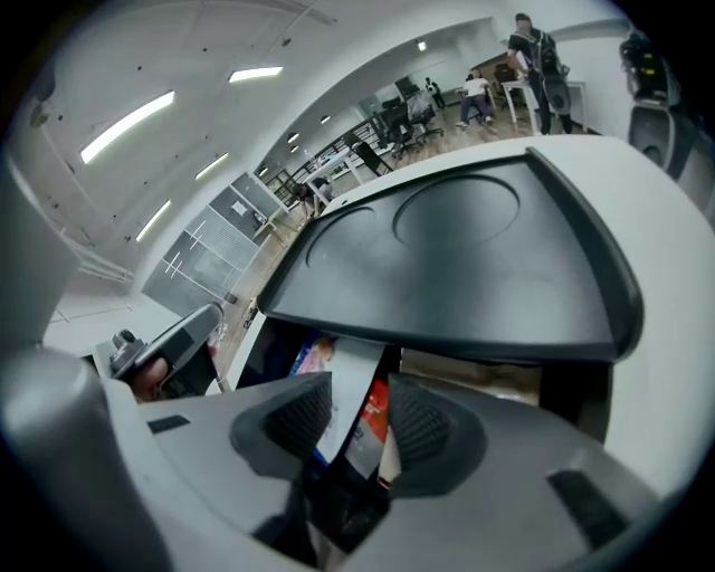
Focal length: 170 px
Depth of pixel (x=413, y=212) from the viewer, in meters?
0.114
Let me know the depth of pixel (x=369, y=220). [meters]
0.142
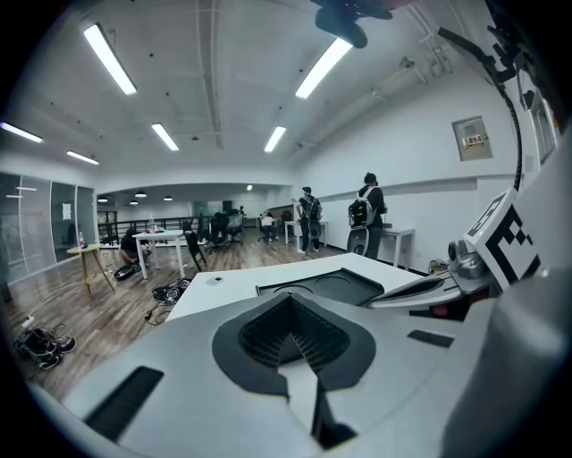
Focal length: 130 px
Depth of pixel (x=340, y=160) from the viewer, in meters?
2.829
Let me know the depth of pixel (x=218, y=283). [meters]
0.426
